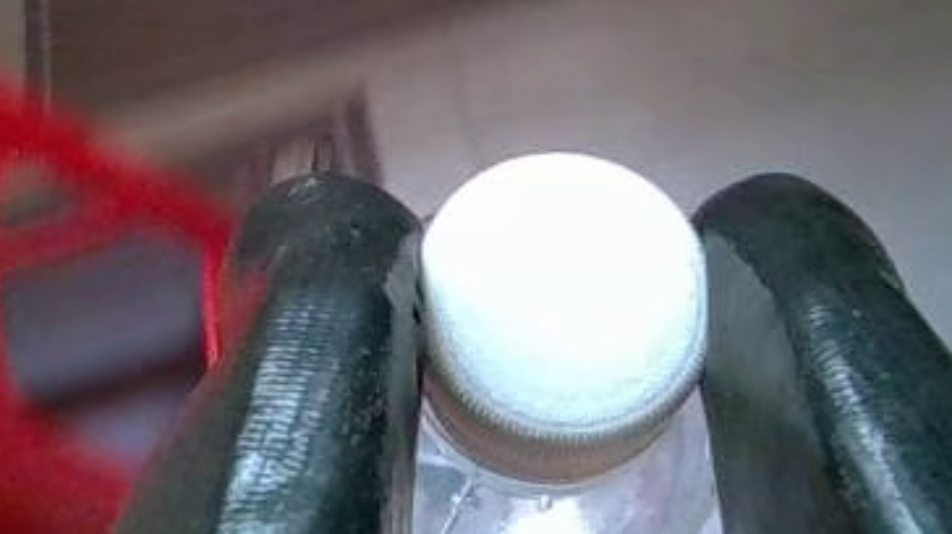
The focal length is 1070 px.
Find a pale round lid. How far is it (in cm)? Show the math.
Location: (566, 281)
Endpoints: (563, 155), (563, 480)
Apparent size = 480 - 155 = 325 px
Real size ≈ 2.7 cm
Distance from the camera = focal length · real size / apparent size = 1070 · 2.7 / 325 = 8.9 cm
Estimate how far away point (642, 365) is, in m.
0.084
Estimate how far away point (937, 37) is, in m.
0.890
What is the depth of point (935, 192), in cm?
84.5
